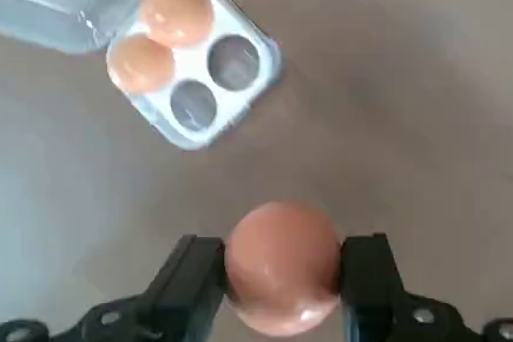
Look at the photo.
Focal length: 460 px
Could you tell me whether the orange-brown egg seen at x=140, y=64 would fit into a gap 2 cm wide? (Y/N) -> N
